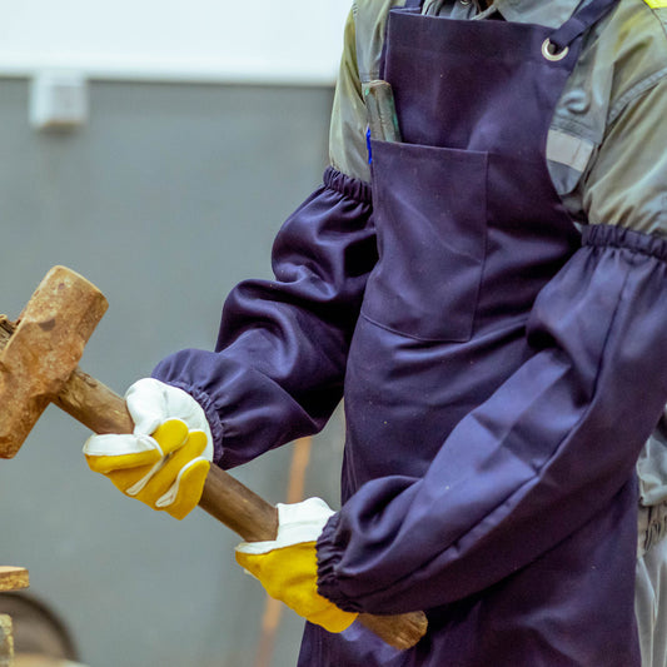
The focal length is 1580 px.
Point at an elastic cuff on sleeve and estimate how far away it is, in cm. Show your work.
Position in the image: (330, 566)
Edges: (327, 522), (338, 607)
Apparent size = √((338 - 327)² + (607 - 522)²) = 86 px
Actual size ≈ 8.4 cm
Distance = focal length × actual size / apparent size = 1580 × 8.4 / 86 = 154.3 cm
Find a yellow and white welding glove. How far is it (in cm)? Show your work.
Position in the image: (158, 449)
Edges: (155, 379), (160, 509)
Apparent size = √((160 - 155)² + (509 - 379)²) = 130 px
Actual size ≈ 12.9 cm
Distance = focal length × actual size / apparent size = 1580 × 12.9 / 130 = 156.8 cm
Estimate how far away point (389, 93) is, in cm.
159.6
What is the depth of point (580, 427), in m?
1.42
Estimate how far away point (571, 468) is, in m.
1.43
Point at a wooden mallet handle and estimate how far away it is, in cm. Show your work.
Position in the image: (217, 494)
Edges: (66, 382), (417, 640)
Apparent size = √((417 - 66)² + (640 - 382)²) = 436 px
Actual size ≈ 43.9 cm
Distance = focal length × actual size / apparent size = 1580 × 43.9 / 436 = 159.1 cm
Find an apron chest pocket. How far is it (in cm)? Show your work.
Position in the image: (427, 239)
Edges: (424, 339), (429, 147)
Apparent size = √((429 - 424)² + (339 - 147)²) = 192 px
Actual size ≈ 18.9 cm
Distance = focal length × actual size / apparent size = 1580 × 18.9 / 192 = 155.5 cm
